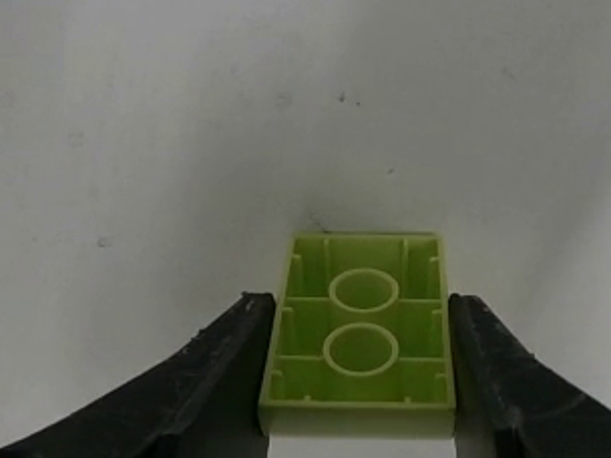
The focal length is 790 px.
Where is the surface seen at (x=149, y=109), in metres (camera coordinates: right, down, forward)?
(-0.029, -0.022, 0.150)

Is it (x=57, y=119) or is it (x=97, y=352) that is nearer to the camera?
(x=57, y=119)

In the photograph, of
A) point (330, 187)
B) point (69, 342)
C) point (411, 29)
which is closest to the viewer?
point (411, 29)

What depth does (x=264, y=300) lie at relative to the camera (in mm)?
142

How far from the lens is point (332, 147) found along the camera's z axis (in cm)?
15.1

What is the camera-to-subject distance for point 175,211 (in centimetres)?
16.2

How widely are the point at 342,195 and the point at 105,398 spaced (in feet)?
0.24

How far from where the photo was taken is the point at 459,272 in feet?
0.54

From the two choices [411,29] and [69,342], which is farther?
[69,342]

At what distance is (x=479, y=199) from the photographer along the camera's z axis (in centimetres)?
15.5

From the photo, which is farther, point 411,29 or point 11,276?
point 11,276

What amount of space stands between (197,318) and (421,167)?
0.06 metres

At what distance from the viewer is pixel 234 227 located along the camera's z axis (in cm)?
16.4

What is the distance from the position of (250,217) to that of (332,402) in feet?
0.16

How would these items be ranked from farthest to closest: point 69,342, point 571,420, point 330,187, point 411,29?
point 69,342
point 330,187
point 411,29
point 571,420

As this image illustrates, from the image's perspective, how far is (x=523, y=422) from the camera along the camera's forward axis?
8.3 cm

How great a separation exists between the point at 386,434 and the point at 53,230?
0.08m

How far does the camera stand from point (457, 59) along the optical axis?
0.453 feet

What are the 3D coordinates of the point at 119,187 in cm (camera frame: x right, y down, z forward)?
(-3.6, -0.8, 16.0)

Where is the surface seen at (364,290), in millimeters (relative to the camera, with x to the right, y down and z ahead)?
(12, 12, 151)

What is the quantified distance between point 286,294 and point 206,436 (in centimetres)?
5.4

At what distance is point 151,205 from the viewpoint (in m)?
0.16

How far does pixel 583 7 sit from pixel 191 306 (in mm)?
102
